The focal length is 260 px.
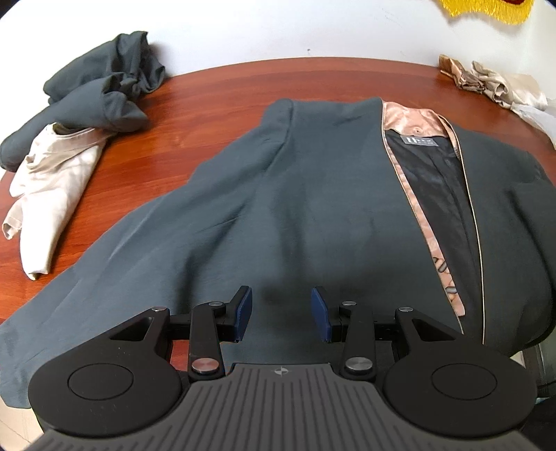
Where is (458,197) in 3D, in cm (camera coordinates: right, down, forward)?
(21.2, -3.8, 26.1)

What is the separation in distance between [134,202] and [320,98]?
1.140 feet

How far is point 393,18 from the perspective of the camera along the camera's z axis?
0.460 m

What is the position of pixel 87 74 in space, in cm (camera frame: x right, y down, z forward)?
(-42.7, -34.1, 37.4)

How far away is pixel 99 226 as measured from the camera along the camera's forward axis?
0.278m

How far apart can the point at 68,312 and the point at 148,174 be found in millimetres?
214

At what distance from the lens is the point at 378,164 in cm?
28.9

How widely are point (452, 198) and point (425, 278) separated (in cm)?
12.7

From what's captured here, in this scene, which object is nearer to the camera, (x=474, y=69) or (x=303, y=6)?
(x=303, y=6)

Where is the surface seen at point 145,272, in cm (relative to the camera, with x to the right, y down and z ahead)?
(-11.8, 3.7, 20.2)

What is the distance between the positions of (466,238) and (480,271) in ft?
0.139

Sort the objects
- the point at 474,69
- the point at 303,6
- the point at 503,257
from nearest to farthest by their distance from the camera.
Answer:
the point at 503,257, the point at 303,6, the point at 474,69

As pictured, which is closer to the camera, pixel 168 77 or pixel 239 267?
pixel 239 267

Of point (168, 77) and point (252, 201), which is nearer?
point (252, 201)

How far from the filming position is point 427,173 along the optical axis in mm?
292

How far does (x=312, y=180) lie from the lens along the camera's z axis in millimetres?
261

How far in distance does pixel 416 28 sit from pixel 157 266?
2.604 ft

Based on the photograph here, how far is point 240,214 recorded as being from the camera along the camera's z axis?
9.13 inches

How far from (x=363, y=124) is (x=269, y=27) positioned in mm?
398

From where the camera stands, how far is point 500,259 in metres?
0.197

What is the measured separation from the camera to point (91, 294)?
0.207 metres

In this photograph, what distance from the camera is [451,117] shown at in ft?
1.302

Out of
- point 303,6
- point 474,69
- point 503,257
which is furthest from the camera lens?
point 474,69
